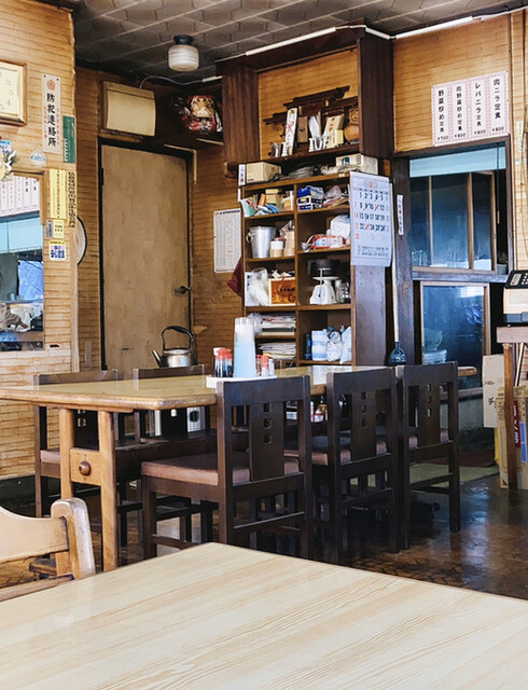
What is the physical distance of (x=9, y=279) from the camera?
18.2ft

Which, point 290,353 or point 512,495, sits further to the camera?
point 290,353

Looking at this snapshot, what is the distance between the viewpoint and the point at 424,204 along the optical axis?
23.4ft

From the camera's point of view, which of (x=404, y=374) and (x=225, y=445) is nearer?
(x=225, y=445)

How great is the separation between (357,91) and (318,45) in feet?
1.51

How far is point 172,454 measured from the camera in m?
4.00

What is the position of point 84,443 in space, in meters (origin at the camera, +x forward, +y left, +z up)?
(4.10, 0.87, -0.48)

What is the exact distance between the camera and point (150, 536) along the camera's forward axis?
11.6 ft

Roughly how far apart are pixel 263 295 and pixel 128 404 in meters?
3.68

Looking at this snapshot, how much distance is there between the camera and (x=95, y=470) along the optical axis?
3.39 meters

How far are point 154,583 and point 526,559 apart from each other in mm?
3111

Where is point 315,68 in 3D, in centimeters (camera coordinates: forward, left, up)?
(658, -40, 214)

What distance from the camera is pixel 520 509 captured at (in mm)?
4926

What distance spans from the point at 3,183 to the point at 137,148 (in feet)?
7.35

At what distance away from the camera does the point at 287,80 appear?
22.2 feet

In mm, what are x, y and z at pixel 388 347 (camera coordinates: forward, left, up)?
(6504, -954, -21)

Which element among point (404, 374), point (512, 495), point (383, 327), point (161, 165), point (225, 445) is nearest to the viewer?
point (225, 445)

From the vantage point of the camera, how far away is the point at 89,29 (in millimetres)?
6293

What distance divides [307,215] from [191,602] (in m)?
5.62

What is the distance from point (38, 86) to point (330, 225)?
91.5 inches

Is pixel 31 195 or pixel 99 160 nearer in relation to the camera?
pixel 31 195

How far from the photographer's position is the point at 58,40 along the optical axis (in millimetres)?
5750

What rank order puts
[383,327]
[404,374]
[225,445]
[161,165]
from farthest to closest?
1. [161,165]
2. [383,327]
3. [404,374]
4. [225,445]
